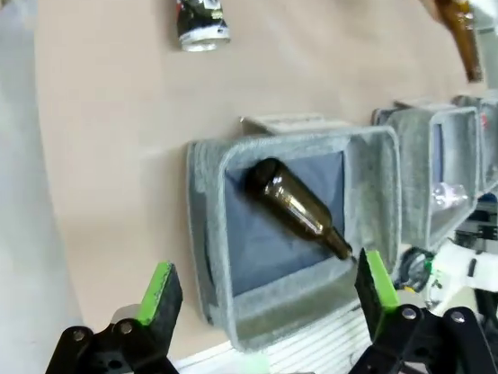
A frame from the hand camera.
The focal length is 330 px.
width of the brown bottle in scene (inches) = 1.9
distance the dark crushed can @ (x=196, y=2) to the brown bottle @ (x=297, y=209) (inches) = 10.0
the brown bottle-the dark crushed can closer to camera = dark crushed can
